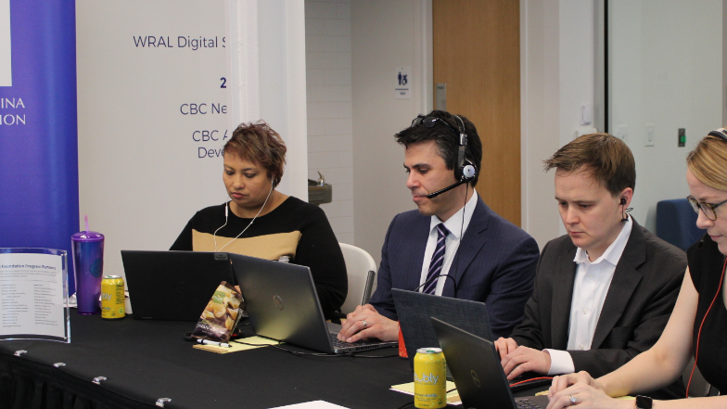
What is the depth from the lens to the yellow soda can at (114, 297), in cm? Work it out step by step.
Opposite edges: (112, 275), (113, 319)
Physical span across the line of sight ~ 13.4 cm
Apparent span = sqrt((113 - 112)**2 + (319 - 275)**2) = 44 px
Focal length ~ 910 px
Distance = focal length * physical span / apparent span = 910 * 13.4 / 44 = 277.1 cm
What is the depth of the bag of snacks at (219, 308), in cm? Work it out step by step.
Opposite edges: (227, 282), (200, 339)
Physical span across the line of sight ~ 17.1 cm
Apparent span = sqrt((227 - 200)**2 + (339 - 282)**2) = 63 px
Distance = focal length * physical span / apparent span = 910 * 17.1 / 63 = 247.0 cm
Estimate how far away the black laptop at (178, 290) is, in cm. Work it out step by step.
Opposite edges: (126, 281), (234, 282)
Physical span across the line of sight ~ 31.9 cm
Apparent span = sqrt((234 - 126)**2 + (282 - 281)**2) = 108 px
Distance = focal length * physical span / apparent span = 910 * 31.9 / 108 = 268.8 cm
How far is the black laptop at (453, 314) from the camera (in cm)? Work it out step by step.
Opposite edges: (400, 329), (486, 307)
Physical span across the line of sight ~ 19.1 cm
Apparent span = sqrt((486 - 400)**2 + (329 - 307)**2) = 89 px
Distance = focal length * physical span / apparent span = 910 * 19.1 / 89 = 195.3 cm
